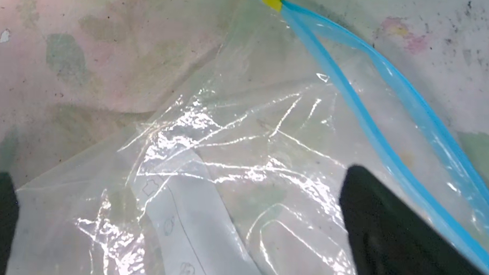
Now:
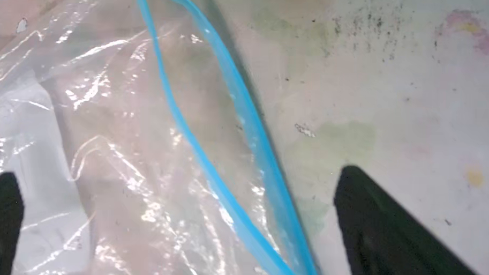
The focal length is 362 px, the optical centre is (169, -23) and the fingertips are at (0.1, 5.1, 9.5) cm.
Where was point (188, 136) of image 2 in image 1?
[162, 135]
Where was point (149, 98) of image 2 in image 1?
[127, 101]
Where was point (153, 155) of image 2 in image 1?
[131, 154]
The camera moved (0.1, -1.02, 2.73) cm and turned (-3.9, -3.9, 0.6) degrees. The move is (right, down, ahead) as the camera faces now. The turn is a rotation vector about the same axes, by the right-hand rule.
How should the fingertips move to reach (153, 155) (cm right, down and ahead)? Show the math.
In image 1: (131, 154)
Lens distortion: small
Corrected for the turn = (131, 154) rotated by (3.9, 3.9, -0.6) degrees = (158, 124)
Disparity in y = 124 − 155 = -31 px
Pixels from centre = 124 − (-23) = 147 px
Depth = (focal length × move down − pixels from centre × move ahead) ÷ disparity = (362 × (-1.02) − 147 × 2.73) ÷ (-31) = (-369.24 − 401.31) ÷ (-31) = -770.55 ÷ (-31) = 24.9 cm
Right of the camera ≈ -1.1 cm
Down from the camera ≈ 11.4 cm
From the fingertips = (right, down, depth) − fingertips = (-1.1, 11.4, 24.9) − (0.1, 5.1, 9.5) = (-1.2, 6.3, 15.4) cm
If I closed now, would that point be between the fingertips? no
